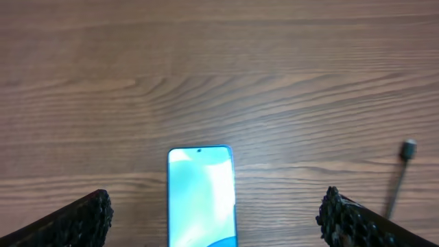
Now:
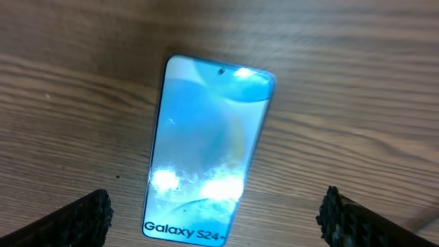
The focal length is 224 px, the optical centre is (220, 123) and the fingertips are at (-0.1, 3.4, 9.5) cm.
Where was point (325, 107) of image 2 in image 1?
[267, 155]
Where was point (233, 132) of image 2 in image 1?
[216, 185]
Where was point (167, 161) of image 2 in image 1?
[179, 220]
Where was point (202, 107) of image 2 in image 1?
[193, 174]
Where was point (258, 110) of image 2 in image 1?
[229, 167]
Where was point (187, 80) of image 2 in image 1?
[181, 160]
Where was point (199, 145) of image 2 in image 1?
[197, 201]
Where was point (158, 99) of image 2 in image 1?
[166, 178]
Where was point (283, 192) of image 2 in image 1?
[269, 225]
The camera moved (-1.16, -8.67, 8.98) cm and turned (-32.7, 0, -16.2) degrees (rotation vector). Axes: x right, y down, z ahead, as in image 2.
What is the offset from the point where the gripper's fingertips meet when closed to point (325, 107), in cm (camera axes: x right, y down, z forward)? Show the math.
Match in image 1: (267, 155)
Lens distortion: small
Corrected for the turn = (267, 155) rotated by (32.7, 0, 16.2) degrees = (278, 36)
Disparity in y = 36 - 107 = -71 px
Pixels from centre = 36 - 123 = -87 px
Depth = (focal length · move down - pixels from centre · move ahead) / disparity = (224 · (-8.67) - (-87) · 8.98) / (-71) = (-1942.08 - (-781.26)) / (-71) = -1160.82 / (-71) = 16.3 cm
Right of the camera = (x - centre x) · depth / focal length = (325 - 220) · 16.3 / 224 = 7.6 cm
Down from the camera = (y - centre y) · depth / focal length = (107 - 123) · 16.3 / 224 = -1.2 cm
From the fingertips = (right, down, depth) - fingertips = (7.6, -1.2, 16.3) - (-0.1, 3.4, 9.5) = (7.7, -4.6, 6.8) cm
If I closed now, would that point be between the fingertips? no
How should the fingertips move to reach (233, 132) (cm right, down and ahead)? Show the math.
Match in image 1: (216, 185)
Lens distortion: small
Corrected for the turn = (216, 185) rotated by (32.7, 0, 16.2) degrees = (217, 52)
Disparity in y = 52 - 132 = -80 px
Pixels from centre = 52 - 123 = -71 px
Depth = (focal length · move down - pixels from centre · move ahead) / disparity = (224 · (-8.67) - (-71) · 8.98) / (-80) = (-1942.08 - (-637.58)) / (-80) = -1304.5 / (-80) = 16.3 cm
Right of the camera = (x - centre x) · depth / focal length = (233 - 220) · 16.3 / 224 = 0.9 cm
Down from the camera = (y - centre y) · depth / focal length = (132 - 123) · 16.3 / 224 = 0.7 cm
From the fingertips = (right, down, depth) - fingertips = (0.9, 0.7, 16.3) - (-0.1, 3.4, 9.5) = (1.0, -2.7, 6.8) cm
If I closed now, would that point be between the fingertips? no
